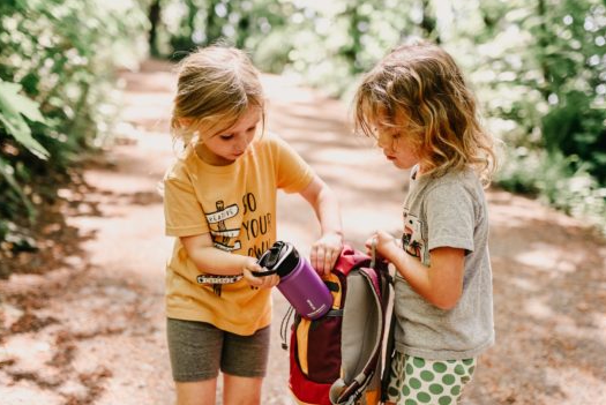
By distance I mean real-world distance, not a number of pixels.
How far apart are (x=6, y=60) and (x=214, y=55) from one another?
4055mm

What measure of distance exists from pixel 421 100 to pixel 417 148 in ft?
0.50

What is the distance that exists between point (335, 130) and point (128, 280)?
613 cm

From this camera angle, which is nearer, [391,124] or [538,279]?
[391,124]

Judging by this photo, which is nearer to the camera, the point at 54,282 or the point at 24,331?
the point at 24,331

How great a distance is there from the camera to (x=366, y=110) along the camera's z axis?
6.66 ft

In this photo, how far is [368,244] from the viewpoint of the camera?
2.08 metres

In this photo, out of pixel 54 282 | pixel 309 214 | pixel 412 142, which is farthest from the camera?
pixel 309 214

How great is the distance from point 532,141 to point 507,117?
544 millimetres

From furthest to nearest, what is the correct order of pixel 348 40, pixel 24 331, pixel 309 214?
pixel 348 40, pixel 309 214, pixel 24 331

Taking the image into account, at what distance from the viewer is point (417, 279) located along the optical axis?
1.93 meters

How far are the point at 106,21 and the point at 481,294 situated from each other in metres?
5.80

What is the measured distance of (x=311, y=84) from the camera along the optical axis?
15.6 m

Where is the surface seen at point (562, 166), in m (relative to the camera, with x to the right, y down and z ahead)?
(2.94, -0.40, 6.97)

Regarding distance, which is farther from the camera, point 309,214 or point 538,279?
point 309,214

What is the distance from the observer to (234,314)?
7.15 feet

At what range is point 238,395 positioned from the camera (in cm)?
229

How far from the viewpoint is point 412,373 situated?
1990 mm

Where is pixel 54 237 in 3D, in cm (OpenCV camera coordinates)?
(-216, 30, 525)

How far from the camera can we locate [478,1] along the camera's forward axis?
9.32 meters

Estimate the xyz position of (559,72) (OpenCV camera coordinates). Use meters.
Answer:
(3.00, -1.52, 7.21)

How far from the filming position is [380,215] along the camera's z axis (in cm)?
642

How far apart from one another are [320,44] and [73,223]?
12017 mm
